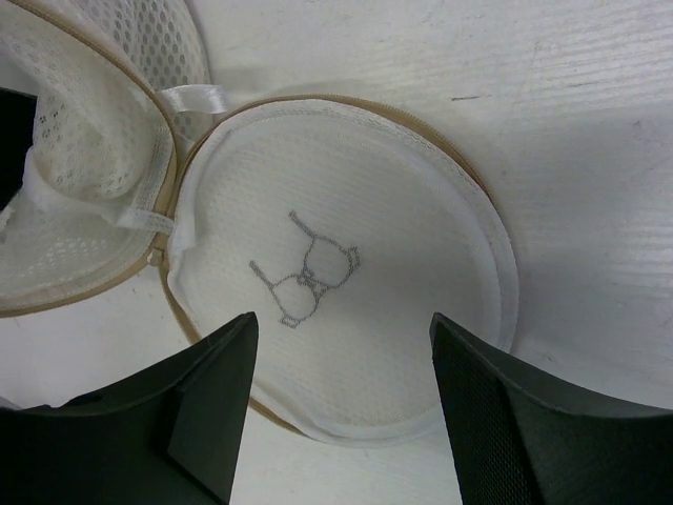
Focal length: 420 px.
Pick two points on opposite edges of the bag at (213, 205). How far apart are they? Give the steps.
True size ≈ 18.9 cm
Opposite edges: (34, 135), (516, 325)
Size in the image = √((516 − 34)² + (325 − 135)²) = 518 px
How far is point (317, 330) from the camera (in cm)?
19.3
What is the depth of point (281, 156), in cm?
17.2
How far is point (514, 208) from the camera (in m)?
0.142
